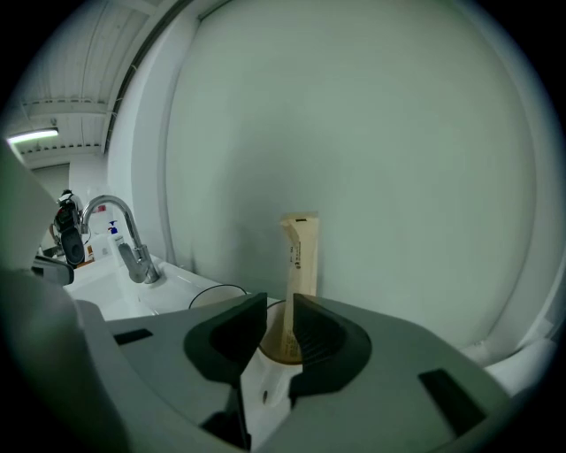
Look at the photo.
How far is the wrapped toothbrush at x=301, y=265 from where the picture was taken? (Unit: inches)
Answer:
I'd say 5.5 inches.
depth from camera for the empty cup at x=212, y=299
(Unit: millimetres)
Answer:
Its depth is about 162 millimetres.
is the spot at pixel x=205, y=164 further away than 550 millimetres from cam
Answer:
nope
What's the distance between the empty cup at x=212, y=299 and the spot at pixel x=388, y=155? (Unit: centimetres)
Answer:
I'd say 39.7 centimetres.
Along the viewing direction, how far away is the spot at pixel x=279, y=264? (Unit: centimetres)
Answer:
It's about 34.2 centimetres away.
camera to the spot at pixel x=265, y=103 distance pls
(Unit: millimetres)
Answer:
Its depth is about 268 millimetres.
